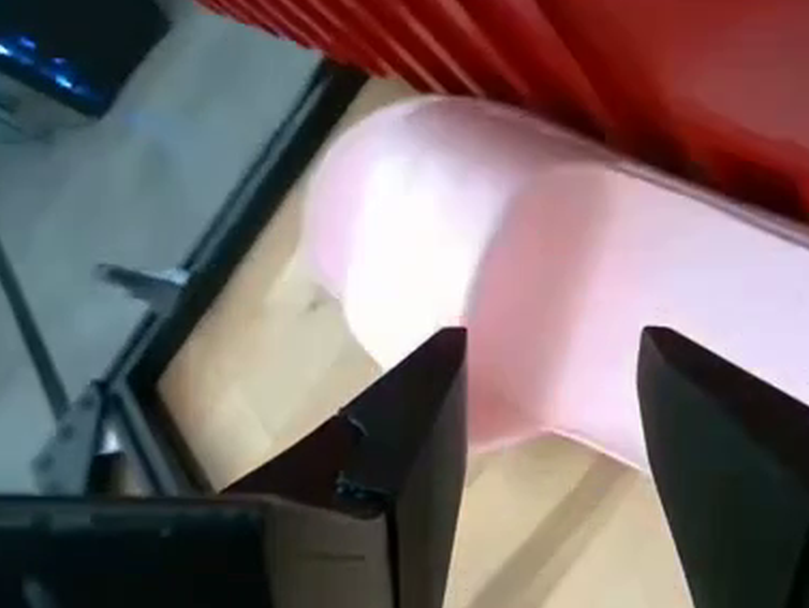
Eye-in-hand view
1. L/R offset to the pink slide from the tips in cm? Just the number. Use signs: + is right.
-0.6
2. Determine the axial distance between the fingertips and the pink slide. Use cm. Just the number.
8.8
